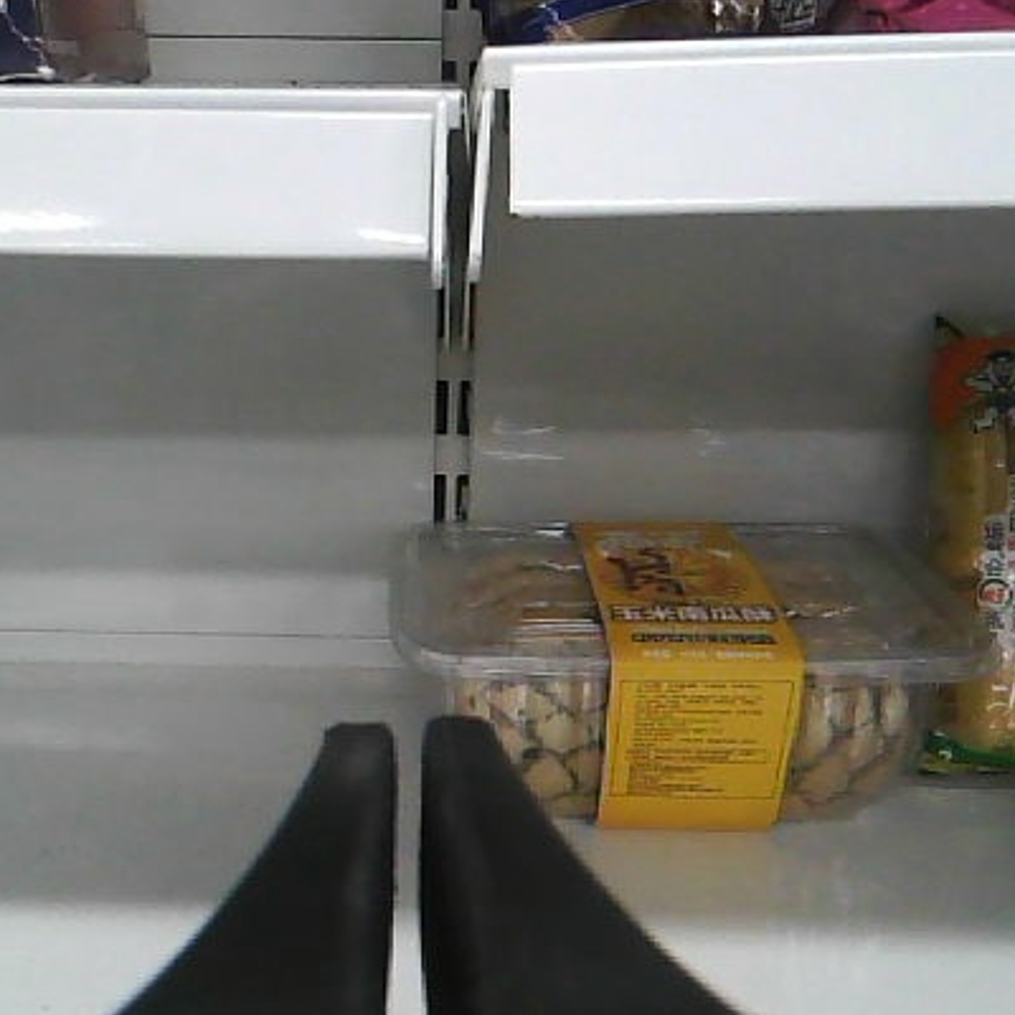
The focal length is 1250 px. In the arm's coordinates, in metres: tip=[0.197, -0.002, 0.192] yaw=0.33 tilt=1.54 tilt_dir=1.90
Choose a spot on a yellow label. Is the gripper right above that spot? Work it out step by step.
Yellow label: at (709, 668)
Where the gripper would land: (409, 994)
Error right in the image ≈ 0.120 m
Error up in the image ≈ 0.322 m
Image right, in the arm's axes = (cos(yaw), sin(yaw)) = (cos(0.33), sin(0.33)) = (0.946, 0.324)
Image up, in the arm's axes = (-sin(yaw), cos(yaw)) = (-0.324, 0.946)
Move = error right × image right + error up × image up = 0.120 × (0.946, 0.324) + 0.322 × (-0.324, 0.946) = (0.009, 0.343) m
Goal = tip + move = (0.197, -0.002) + (0.009, 0.343) = (0.206, 0.341) m
Length of the move = √(0.009² + 0.343²) = 0.343 m
Lined up (within 0.02 m)? 0.343 ≥ 0.02, so no
